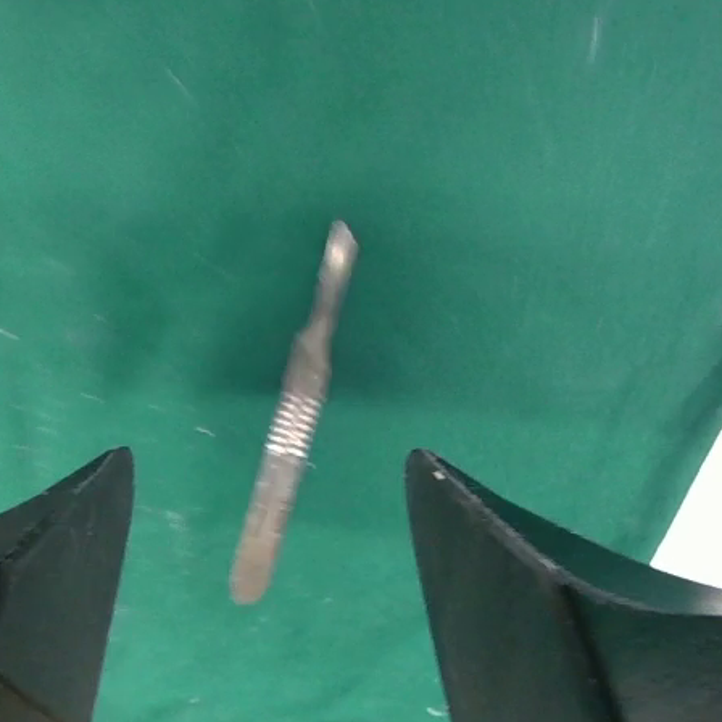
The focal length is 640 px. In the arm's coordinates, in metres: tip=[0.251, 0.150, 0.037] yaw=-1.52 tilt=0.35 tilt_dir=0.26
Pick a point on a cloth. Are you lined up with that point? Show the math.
Cloth: pixel (41, 213)
Spot straight below the gripper: (276, 403)
Error right in the picture ≈ -0.054 m
Error up in the picture ≈ 0.052 m
Picture right, in the arm's axes = (cos(yaw), sin(yaw)) = (cos(-1.52), sin(-1.52)) = (0.051, -0.999)
Picture up, in the arm's axes = (-sin(yaw), cos(yaw)) = (0.999, 0.051)
Move = error right × picture right + error up × picture up = -0.054 × (0.051, -0.999) + 0.052 × (0.999, 0.051) = (0.049, 0.057) m
New position = tip + move = (0.251, 0.150) + (0.049, 0.057) = (0.300, 0.207) m
Distance to move = √(0.049² + 0.057²) = 0.075 m
Lined up (within 0.02 m)? 0.075 ≥ 0.02, so no
